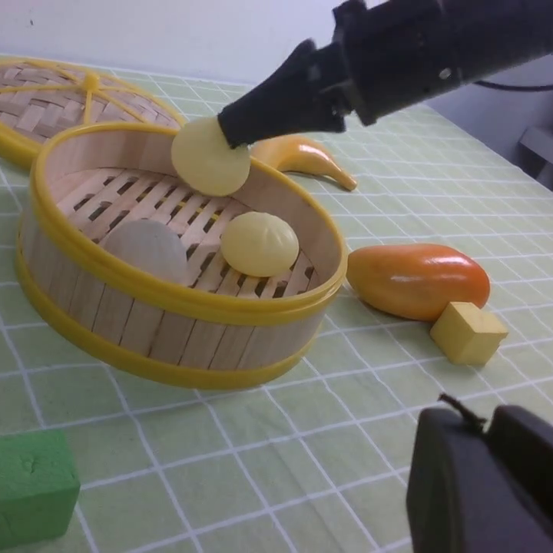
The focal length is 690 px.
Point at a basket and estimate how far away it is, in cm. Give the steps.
Position in the image: (217, 332)
Edges: (30, 205), (324, 315)
Size in the image = √((324 - 30)² + (315 - 205)²) = 314 px
Physical size ≈ 18.8 cm
Depth = focal length × physical size / size in the image = 690 × 18.8 / 314 = 41.3 cm
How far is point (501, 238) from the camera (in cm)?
79.1
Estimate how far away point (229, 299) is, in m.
0.379
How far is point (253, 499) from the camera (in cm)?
35.4
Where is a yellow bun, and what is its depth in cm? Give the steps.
Position in the image: (261, 248)
Edges: (222, 235), (297, 254)
Size in the image = √((297 - 222)² + (254 - 235)²) = 77 px
Physical size ≈ 5.2 cm
Depth = focal length × physical size / size in the image = 690 × 5.2 / 77 = 46.6 cm
